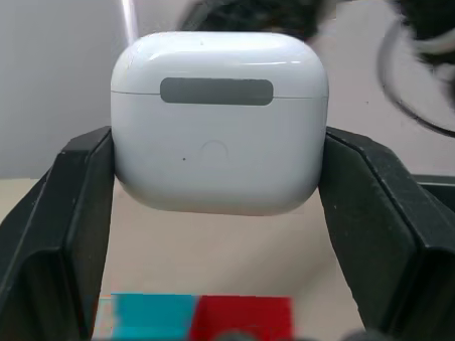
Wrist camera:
Question: Would a ruler show the white case as wider than 30 mm?
Answer: yes

